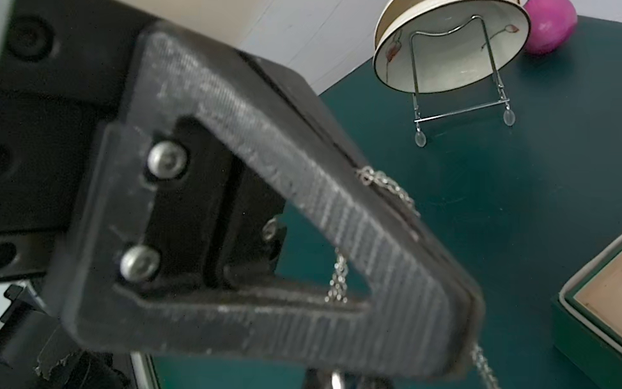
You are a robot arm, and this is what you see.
The image puts the point at [132, 279] at a depth of 3.6 inches.
From where the picture was taken, the point at [412, 141] is about 22.5 inches away.
From where the picture was taken, the point at [505, 320] is about 14.7 inches away.
